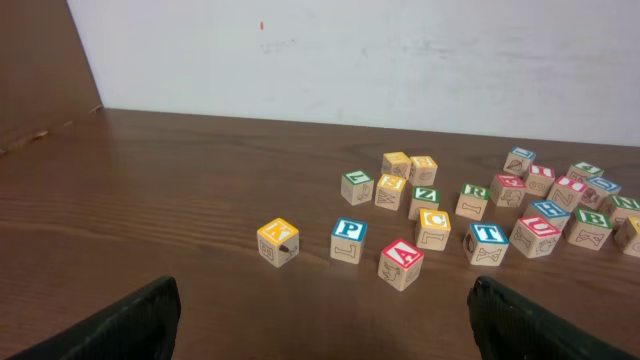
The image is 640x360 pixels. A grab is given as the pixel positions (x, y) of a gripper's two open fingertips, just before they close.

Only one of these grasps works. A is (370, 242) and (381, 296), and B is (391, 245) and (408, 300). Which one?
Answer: B

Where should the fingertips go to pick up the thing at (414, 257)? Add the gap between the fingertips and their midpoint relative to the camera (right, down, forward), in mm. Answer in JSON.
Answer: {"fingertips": [[373, 258], [421, 290]], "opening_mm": 53, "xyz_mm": [70, 88, 304]}

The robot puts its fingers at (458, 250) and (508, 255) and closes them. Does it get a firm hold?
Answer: Yes

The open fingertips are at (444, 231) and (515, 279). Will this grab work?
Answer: No

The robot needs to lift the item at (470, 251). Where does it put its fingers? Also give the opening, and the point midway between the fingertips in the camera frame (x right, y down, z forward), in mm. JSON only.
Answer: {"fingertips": [[455, 247], [508, 252]], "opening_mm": 53, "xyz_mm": [165, 72, 334]}

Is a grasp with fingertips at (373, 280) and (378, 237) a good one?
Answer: No

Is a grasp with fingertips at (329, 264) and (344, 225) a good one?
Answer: Yes

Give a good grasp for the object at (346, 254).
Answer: [[324, 239], [374, 253]]

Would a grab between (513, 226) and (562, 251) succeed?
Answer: Yes

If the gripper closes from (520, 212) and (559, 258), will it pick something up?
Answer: Yes

